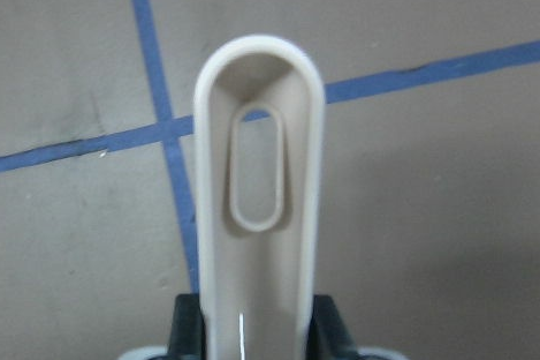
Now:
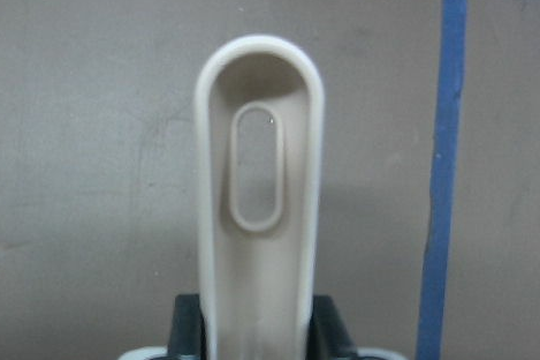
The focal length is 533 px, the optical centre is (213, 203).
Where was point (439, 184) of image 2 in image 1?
hidden
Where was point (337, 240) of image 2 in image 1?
hidden
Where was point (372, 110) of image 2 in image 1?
[136, 248]
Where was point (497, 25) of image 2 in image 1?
hidden
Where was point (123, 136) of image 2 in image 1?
out of view
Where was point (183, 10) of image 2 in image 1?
out of view
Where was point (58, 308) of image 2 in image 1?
out of view
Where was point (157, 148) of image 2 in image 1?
[3, 312]
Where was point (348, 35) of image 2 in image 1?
[104, 195]
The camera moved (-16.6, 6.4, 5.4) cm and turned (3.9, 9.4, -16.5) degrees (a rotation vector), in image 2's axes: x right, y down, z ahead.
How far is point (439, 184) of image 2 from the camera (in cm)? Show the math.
Same point in image 1: hidden, so can't triangulate
Estimated depth ~ 22.5 cm
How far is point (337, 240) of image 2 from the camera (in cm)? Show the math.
Same point in image 1: hidden, so can't triangulate
Estimated depth ~ 22.6 cm
